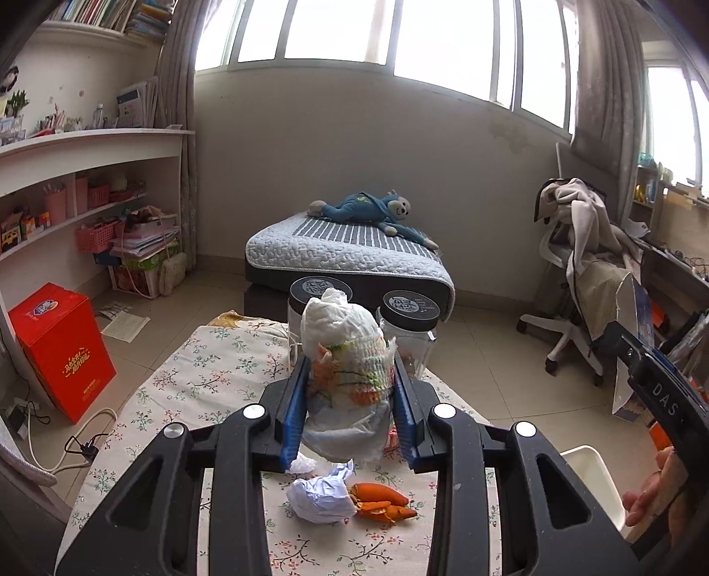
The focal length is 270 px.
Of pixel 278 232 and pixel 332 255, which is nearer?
pixel 332 255

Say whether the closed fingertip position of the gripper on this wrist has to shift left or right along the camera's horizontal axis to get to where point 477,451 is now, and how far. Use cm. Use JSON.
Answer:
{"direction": "right", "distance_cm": 3.3}

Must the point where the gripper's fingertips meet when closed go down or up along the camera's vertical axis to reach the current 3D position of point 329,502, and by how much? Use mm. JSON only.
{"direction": "down", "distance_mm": 173}

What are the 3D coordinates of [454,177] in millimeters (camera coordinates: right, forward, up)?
(486, 1109, 535)

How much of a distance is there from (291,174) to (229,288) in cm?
59.9

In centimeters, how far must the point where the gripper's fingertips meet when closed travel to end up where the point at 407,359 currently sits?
30.3

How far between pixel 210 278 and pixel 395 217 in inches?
37.40

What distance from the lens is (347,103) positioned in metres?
0.987

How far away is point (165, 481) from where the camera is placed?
42 mm

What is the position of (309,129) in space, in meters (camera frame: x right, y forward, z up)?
(-0.172, 1.046, 0.725)

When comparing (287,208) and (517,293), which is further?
(517,293)

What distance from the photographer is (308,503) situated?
21.8cm

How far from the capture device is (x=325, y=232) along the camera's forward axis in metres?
0.813

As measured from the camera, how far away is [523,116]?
3.052 ft

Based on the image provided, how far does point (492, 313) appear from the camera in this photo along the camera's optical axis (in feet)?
4.387

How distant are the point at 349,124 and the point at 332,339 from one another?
120.0 cm

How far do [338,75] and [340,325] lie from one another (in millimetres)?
1279

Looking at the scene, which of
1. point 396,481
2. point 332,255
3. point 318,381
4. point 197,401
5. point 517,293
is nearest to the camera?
point 318,381

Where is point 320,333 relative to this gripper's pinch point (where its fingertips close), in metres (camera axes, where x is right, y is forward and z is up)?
(-0.010, -0.029, 0.020)

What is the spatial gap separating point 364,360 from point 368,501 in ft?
0.918

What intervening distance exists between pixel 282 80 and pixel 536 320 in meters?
1.696

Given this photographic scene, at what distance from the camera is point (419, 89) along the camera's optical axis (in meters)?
0.941

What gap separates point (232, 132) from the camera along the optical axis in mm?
1043

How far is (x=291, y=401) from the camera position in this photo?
8.3 cm

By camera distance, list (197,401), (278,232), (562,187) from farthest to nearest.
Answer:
(562,187), (278,232), (197,401)

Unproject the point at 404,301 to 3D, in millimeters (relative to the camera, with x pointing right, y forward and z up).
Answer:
(87, 423, -12)
